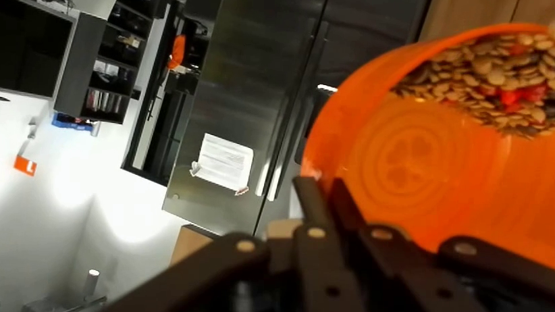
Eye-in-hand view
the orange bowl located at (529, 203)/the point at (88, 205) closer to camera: orange bowl located at (529, 203)
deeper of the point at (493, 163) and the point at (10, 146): point at (10, 146)
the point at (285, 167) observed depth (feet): 7.9
